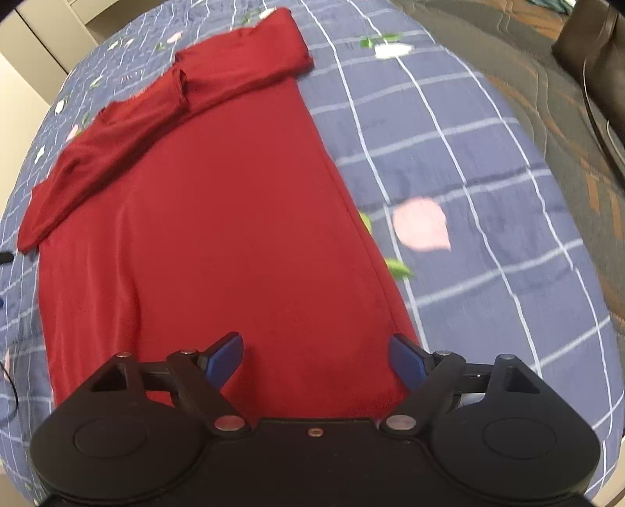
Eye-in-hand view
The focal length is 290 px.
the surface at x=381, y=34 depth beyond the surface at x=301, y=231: 8 cm.
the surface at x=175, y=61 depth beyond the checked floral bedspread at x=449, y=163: 15 cm.
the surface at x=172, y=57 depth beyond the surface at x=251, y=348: 21 cm.
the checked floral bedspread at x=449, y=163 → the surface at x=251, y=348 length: 20 cm.
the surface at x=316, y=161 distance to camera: 21 cm.
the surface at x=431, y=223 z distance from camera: 19 cm.
